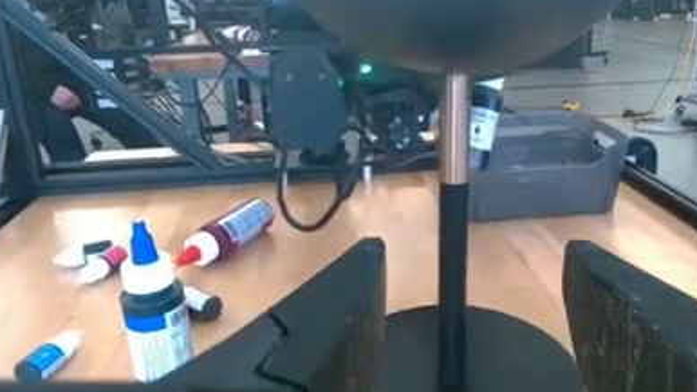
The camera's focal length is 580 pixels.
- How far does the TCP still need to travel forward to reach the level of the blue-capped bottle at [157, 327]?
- It's 18.3 centimeters.
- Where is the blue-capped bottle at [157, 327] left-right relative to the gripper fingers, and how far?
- It comes to 16.0 centimeters left.
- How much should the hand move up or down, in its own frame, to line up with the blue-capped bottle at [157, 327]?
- It's 14.3 centimeters down.
